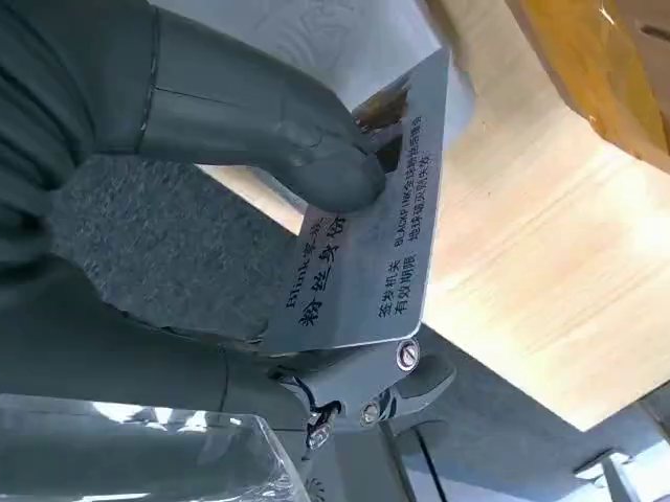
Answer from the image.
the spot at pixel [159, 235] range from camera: 1074 millimetres
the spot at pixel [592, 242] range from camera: 289 millimetres
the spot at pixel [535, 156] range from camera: 235 millimetres
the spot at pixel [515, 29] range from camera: 192 millimetres
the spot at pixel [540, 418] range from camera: 2265 millimetres
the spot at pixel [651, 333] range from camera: 386 millimetres
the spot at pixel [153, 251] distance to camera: 1098 millimetres
